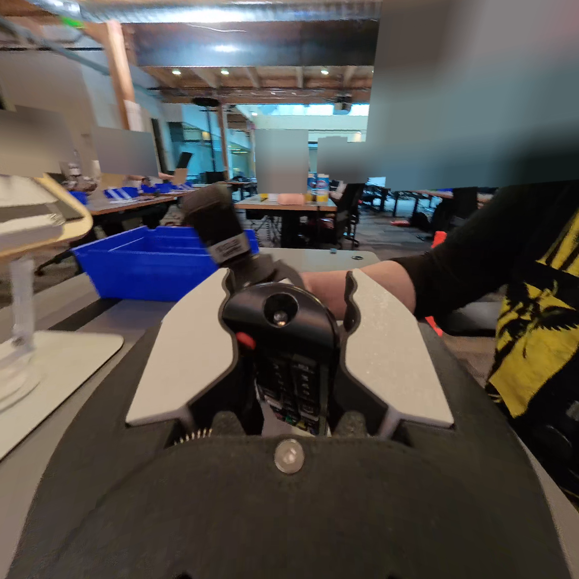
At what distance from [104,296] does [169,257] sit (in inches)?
7.12

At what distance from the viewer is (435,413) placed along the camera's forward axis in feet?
0.198

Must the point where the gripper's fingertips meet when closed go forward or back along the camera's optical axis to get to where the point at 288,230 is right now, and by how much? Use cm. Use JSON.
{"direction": "forward", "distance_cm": 178.8}

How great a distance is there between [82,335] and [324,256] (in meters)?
0.584

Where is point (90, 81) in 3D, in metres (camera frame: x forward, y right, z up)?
(4.946, -4.043, 4.227)

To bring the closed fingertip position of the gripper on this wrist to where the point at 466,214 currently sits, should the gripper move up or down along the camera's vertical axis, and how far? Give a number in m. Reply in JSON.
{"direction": "up", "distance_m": 0.718}

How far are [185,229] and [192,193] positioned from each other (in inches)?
17.54

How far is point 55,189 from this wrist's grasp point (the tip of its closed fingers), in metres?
0.384

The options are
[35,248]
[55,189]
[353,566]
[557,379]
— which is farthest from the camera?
[55,189]

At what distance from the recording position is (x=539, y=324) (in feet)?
0.849

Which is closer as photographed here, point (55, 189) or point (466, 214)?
point (55, 189)

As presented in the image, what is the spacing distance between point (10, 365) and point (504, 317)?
0.620 meters

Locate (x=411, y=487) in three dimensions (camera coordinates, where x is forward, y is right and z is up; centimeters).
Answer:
(4.5, 2.2, -3.6)

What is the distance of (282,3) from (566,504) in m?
4.307

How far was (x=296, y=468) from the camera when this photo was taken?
0.166ft

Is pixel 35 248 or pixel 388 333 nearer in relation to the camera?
pixel 388 333

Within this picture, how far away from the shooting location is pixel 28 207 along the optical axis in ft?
0.914

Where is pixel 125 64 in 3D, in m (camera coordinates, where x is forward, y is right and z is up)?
(3.449, -2.327, 3.196)

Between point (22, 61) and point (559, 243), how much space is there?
830.8 cm

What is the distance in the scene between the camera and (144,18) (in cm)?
295.3

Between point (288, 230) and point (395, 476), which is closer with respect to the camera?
point (395, 476)

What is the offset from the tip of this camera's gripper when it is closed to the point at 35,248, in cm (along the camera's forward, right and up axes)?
(12.0, -27.6, 3.4)

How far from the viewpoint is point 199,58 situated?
3.530 metres

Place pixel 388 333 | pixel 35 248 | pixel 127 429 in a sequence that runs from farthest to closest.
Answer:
pixel 35 248, pixel 388 333, pixel 127 429

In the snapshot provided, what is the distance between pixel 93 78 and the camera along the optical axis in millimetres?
4984

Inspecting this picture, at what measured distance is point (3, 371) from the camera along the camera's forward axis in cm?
28.7

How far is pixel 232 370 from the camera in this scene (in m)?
0.071
